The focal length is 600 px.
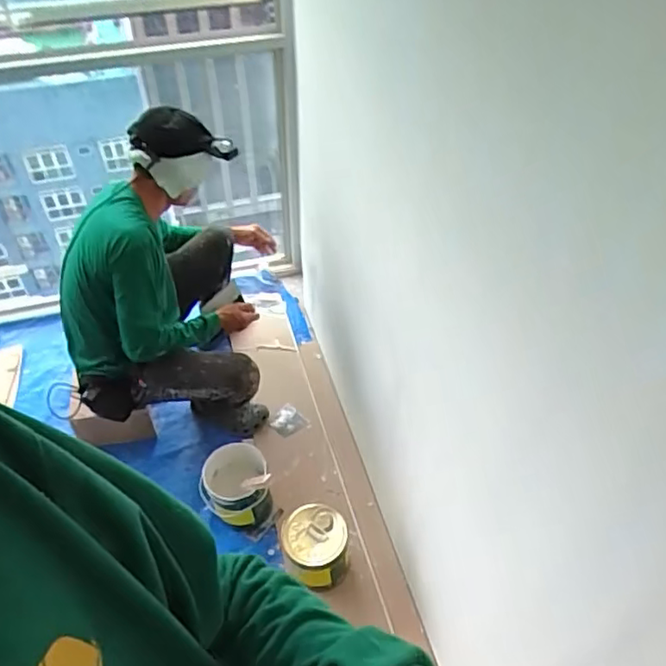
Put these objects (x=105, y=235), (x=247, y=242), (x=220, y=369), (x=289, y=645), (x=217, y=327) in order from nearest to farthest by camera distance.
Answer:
(x=289, y=645) < (x=105, y=235) < (x=220, y=369) < (x=217, y=327) < (x=247, y=242)

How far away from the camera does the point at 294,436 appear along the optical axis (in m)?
1.829

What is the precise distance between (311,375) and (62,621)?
165.6 cm

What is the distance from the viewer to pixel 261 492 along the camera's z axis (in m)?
1.518

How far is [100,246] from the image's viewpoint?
1.357 metres

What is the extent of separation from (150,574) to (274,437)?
1538mm

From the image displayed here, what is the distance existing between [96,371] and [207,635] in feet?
4.227

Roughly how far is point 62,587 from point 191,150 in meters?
1.341

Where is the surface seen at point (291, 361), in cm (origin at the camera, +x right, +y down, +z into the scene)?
(-13.7, 9.2, 197.1)

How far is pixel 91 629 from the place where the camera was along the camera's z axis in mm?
271

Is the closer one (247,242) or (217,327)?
(217,327)

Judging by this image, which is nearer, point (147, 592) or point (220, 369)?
point (147, 592)

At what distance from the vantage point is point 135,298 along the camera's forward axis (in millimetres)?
1407

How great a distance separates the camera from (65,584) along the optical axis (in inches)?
10.35

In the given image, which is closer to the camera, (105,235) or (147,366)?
(105,235)

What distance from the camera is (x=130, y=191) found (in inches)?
55.74

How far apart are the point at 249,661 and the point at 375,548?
1.352m

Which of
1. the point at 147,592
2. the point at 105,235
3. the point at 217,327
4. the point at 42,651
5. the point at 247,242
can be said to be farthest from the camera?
the point at 247,242

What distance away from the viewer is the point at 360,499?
5.506 feet

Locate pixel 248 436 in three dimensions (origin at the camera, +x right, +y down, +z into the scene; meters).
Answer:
(-0.262, 0.321, 1.872)

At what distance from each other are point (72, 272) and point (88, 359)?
0.738ft

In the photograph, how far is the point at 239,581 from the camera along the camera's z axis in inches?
15.79

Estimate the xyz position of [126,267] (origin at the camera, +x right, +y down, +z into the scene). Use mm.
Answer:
(-469, -148, 1365)
